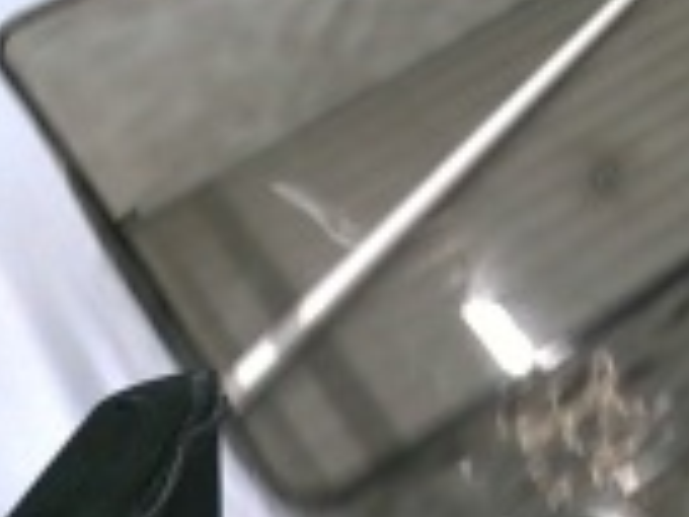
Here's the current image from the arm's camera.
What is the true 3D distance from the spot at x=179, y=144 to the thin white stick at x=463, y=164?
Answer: 82 mm
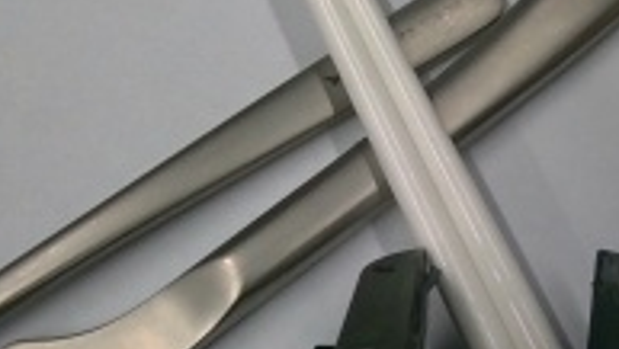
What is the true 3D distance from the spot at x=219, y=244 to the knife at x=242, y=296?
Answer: 11 mm
